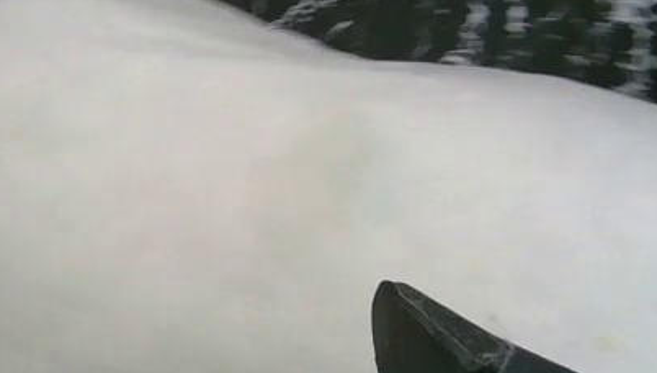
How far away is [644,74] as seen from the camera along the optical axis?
644mm

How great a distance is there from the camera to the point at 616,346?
29.8 centimetres

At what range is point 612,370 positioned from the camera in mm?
293

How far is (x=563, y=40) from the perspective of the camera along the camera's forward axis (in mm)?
655

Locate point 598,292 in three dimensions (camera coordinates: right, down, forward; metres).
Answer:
(0.107, 0.043, 0.307)

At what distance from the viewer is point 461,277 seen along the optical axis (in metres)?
0.305

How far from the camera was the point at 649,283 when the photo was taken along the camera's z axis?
12.22 inches

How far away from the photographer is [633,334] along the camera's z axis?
0.987ft

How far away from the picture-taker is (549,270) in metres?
0.309

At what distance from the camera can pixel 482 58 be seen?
2.101 feet

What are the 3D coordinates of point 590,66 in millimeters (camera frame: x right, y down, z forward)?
(216, -100, 645)
